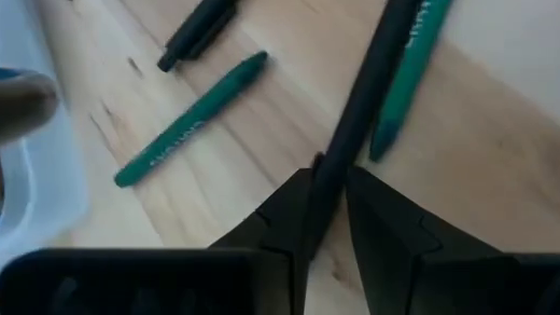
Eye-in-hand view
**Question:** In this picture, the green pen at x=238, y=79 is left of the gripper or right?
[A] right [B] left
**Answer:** B

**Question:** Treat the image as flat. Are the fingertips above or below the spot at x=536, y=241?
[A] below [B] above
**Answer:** B

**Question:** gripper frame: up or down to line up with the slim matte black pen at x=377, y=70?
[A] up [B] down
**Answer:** A

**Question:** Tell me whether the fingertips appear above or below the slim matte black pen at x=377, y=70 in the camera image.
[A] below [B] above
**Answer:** A

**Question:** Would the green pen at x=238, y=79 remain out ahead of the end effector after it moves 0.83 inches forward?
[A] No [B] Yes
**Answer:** B

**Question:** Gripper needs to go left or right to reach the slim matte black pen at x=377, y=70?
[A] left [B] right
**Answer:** B

